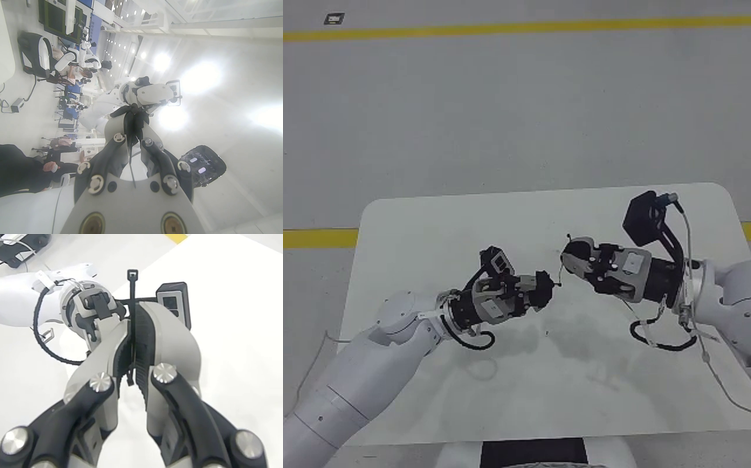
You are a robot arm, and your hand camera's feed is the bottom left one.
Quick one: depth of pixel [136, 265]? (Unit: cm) About 176.3 centimetres.
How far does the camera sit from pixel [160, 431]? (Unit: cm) That's 9.4 centimetres.
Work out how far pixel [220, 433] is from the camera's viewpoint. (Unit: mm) Maybe 79 millimetres.
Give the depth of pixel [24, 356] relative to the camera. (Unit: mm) Approximately 1895 millimetres.
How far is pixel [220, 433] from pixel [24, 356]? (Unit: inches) They're about 81.6 inches apart.
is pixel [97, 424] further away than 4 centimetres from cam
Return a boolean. true
